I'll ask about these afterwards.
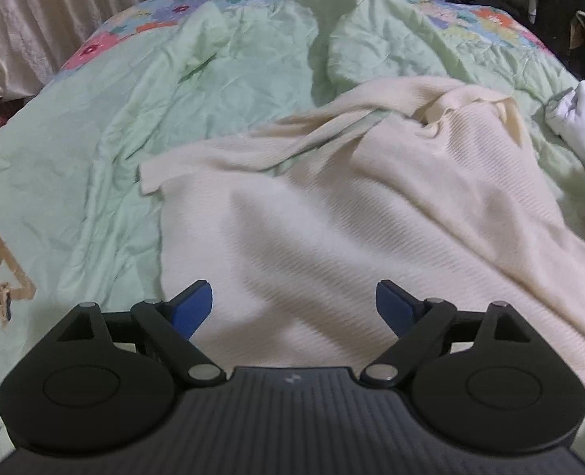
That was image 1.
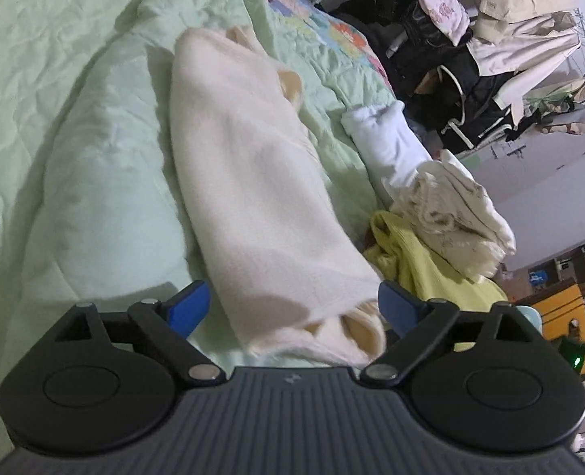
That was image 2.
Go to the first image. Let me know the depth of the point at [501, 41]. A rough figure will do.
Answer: The depth of the point at [501, 41] is 54 cm.
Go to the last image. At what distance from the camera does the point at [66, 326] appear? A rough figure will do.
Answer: The point at [66, 326] is at a depth of 7 cm.
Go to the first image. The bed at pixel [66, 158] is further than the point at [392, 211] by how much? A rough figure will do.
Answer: Behind the point at [392, 211], at a greater camera distance, sits the bed at pixel [66, 158], by 9 cm.
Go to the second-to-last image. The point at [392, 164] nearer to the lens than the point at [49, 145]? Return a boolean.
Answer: True
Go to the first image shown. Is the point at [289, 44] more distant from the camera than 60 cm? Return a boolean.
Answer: False
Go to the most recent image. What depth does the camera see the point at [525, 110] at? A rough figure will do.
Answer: Relative to the camera, the point at [525, 110] sits at a depth of 109 cm.
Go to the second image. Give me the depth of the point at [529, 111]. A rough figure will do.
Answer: The distance from the camera to the point at [529, 111] is 110 cm.
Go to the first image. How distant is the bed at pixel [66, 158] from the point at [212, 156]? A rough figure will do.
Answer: The estimated distance from the bed at pixel [66, 158] to the point at [212, 156] is 22 cm.
